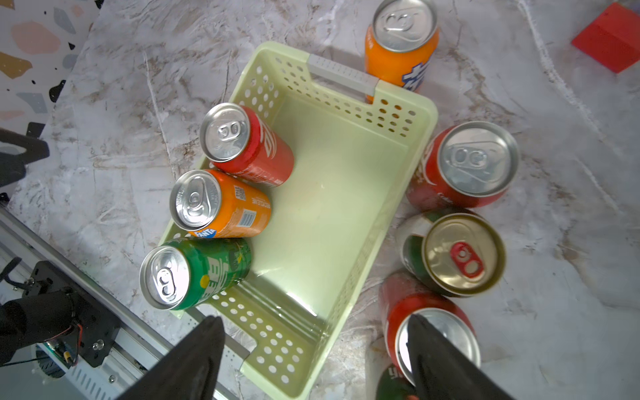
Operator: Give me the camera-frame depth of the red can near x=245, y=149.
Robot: Roughly 0.206 m.
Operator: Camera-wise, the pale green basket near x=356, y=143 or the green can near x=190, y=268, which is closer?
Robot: The green can.
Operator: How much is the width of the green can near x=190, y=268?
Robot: Roughly 0.062 m.
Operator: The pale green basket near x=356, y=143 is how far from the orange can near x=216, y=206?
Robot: Roughly 0.189 m.
